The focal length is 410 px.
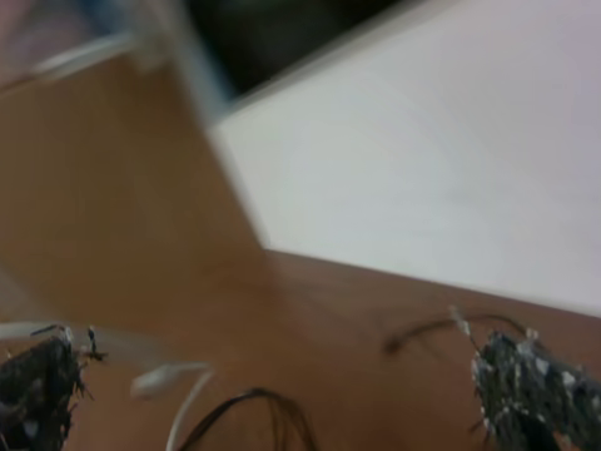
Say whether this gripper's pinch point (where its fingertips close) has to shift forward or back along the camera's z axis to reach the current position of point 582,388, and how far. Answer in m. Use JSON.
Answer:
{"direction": "back", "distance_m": 0.026}

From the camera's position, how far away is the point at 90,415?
0.667 metres

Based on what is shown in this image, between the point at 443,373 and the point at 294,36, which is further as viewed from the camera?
the point at 294,36

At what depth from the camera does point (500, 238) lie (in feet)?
1.658

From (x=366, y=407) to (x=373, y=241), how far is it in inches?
12.08

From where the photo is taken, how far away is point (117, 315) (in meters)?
0.896

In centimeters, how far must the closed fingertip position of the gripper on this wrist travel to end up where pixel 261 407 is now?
47.3

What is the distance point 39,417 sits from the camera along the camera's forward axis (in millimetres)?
78

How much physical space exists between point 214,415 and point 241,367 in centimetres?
9.1

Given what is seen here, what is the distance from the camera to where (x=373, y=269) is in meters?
0.734

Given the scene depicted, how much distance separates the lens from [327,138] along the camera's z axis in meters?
0.665

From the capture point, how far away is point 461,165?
1.627ft

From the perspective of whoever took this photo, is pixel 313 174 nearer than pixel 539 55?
No

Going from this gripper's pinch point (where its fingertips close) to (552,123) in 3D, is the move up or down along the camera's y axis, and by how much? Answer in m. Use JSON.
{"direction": "up", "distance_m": 0.130}

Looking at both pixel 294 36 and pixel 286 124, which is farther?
pixel 286 124

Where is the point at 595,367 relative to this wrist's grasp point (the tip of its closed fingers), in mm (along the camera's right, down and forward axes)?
(279, 97, 301)

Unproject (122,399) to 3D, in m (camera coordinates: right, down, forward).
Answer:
(-0.308, 0.300, 0.676)

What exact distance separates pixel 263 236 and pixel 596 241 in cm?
75.1

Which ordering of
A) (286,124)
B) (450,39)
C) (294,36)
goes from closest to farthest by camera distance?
(450,39) < (294,36) < (286,124)

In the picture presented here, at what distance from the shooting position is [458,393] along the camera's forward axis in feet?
1.396

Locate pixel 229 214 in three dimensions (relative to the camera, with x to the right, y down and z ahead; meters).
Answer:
(-0.184, -0.027, 1.039)

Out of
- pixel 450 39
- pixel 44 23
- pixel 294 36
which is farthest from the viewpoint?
pixel 44 23

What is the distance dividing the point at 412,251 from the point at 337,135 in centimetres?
21.3

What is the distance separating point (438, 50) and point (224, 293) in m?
0.660

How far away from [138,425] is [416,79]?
2.000ft

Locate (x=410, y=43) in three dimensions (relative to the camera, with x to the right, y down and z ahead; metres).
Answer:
(0.123, -0.206, 0.468)

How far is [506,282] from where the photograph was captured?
531mm
